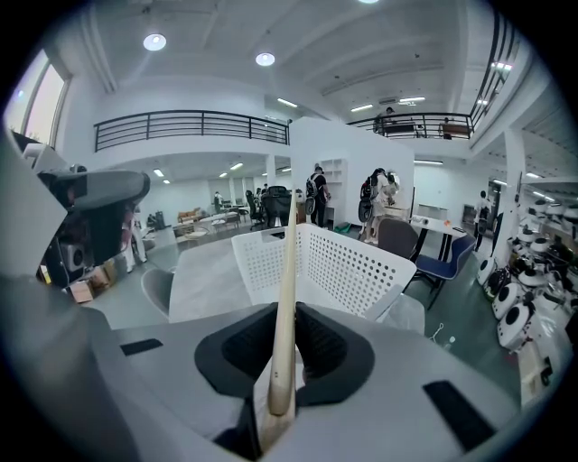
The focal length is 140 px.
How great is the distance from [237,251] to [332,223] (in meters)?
3.73

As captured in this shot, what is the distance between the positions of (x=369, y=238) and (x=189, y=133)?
4822 millimetres

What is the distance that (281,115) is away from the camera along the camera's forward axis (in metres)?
4.53

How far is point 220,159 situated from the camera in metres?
3.47

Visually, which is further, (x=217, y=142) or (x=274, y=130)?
(x=274, y=130)

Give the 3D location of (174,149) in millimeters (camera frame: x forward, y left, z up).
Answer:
(2249, 2613, 1914)

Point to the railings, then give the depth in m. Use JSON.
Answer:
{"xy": [190, 122], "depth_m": 2.319}

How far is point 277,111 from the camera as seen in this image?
439.1 cm

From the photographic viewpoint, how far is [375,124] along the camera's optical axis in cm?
327.7

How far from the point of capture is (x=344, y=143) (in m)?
2.81

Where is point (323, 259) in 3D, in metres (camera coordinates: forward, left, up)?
(0.374, -0.097, -0.075)

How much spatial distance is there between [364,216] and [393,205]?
0.79 m

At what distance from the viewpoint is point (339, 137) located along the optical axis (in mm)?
2838

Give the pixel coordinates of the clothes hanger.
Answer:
(290,263)

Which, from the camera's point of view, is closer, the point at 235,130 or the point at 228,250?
the point at 228,250

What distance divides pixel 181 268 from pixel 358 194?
3.50m

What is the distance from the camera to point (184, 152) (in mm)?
2408

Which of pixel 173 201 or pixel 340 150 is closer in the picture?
pixel 340 150

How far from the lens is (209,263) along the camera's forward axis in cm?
62.4
